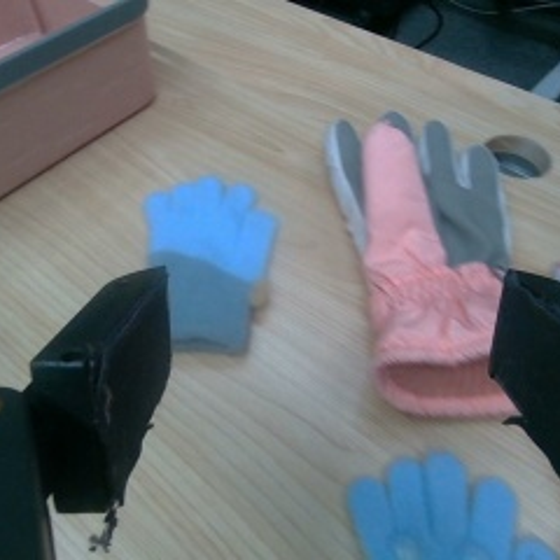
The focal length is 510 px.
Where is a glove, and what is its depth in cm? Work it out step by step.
Position in the image: (418, 519)
Endpoints: (348, 506), (514, 506)
Size in the image = 514 - 348 = 166 px
Physical size ≈ 7.4 cm
Distance from the camera = focal length × physical size / size in the image = 510 × 7.4 / 166 = 22.7 cm
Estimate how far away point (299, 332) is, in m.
0.29
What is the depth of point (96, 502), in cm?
7.1
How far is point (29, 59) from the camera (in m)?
0.30
